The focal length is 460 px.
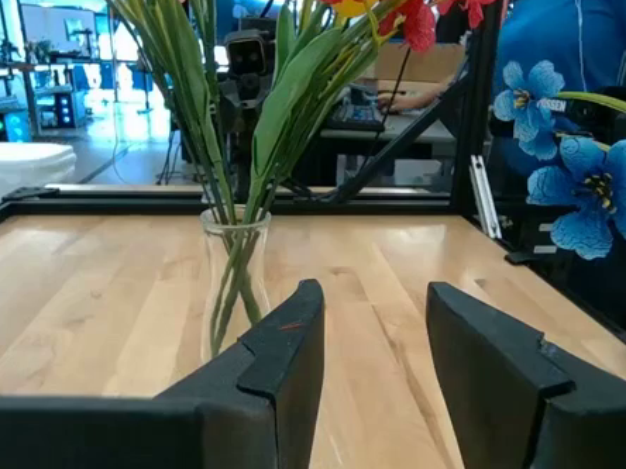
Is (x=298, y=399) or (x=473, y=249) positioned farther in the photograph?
(x=473, y=249)

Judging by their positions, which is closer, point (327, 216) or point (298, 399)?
point (298, 399)

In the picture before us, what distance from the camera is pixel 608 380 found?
0.06 m

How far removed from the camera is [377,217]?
775mm

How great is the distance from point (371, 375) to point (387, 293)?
150 millimetres

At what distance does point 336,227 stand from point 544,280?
0.31 m

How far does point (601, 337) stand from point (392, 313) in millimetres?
212

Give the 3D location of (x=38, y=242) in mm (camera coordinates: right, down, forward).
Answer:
(-358, 11, 613)

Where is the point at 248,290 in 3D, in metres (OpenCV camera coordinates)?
(-0.045, 0.040, 0.328)

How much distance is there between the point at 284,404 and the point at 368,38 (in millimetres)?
244

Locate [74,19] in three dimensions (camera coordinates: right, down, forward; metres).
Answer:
(-2.277, -2.060, 4.428)

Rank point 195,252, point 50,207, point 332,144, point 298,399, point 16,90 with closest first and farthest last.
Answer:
point 298,399
point 195,252
point 50,207
point 332,144
point 16,90

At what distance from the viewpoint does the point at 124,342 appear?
41.5 centimetres

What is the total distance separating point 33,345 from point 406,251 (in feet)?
1.46

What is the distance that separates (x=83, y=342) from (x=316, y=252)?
30.5cm

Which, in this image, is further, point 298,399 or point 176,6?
point 176,6

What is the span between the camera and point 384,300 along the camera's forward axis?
50.1cm

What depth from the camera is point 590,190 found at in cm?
19.0

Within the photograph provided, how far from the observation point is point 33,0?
4259mm

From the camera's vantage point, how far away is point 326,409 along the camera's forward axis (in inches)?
13.55

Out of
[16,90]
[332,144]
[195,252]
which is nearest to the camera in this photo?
[195,252]

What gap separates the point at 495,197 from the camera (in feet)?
2.70

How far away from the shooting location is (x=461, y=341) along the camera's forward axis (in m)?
0.09
